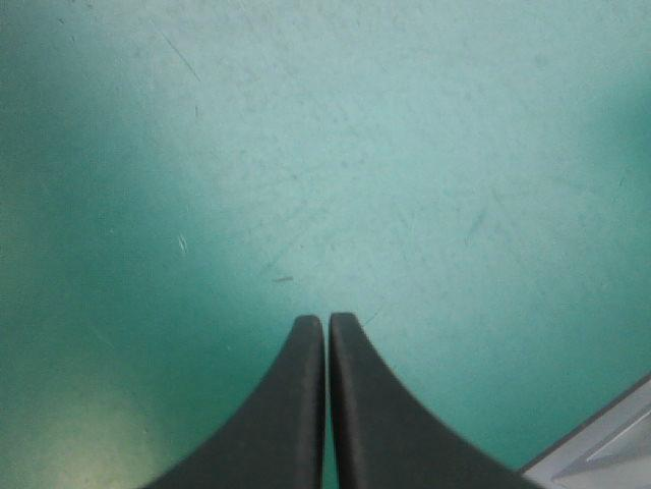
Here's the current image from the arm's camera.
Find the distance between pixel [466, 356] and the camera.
~23.4cm
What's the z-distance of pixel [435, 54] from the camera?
~26.8cm
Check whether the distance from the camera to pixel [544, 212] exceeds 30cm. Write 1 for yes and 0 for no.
0
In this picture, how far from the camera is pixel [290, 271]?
~23.9cm
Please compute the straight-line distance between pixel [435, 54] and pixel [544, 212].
~9.9cm
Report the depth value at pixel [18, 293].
~23.1cm
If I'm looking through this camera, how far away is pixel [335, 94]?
~26.1cm
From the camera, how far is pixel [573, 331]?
~23.8cm
